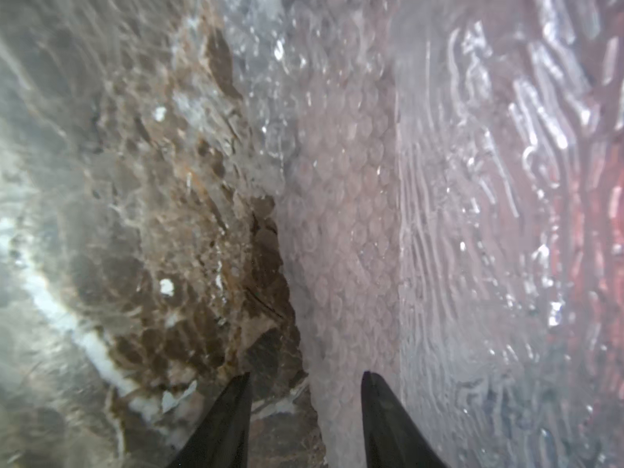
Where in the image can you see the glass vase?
(500,203)

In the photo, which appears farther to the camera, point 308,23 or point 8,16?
point 308,23

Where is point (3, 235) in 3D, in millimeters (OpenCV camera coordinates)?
(-78, 0, 63)

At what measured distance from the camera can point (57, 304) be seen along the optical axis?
70 mm

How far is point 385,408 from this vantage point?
2.90 inches

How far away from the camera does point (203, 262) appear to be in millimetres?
86

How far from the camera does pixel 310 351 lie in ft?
0.380

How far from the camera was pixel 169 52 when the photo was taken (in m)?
0.073

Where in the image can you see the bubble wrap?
(341, 243)

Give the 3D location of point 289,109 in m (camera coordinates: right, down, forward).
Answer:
(-0.008, -0.042, 0.096)

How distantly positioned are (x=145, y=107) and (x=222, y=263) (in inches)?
1.92

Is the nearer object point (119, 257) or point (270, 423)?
point (119, 257)

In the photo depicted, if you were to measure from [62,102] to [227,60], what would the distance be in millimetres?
45

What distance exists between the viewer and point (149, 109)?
7.3cm

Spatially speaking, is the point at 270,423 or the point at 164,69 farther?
the point at 270,423

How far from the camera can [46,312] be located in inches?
2.70

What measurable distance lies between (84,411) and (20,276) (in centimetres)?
4.2

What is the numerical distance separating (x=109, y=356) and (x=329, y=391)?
3.71 inches

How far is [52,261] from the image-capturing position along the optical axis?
6.8 centimetres
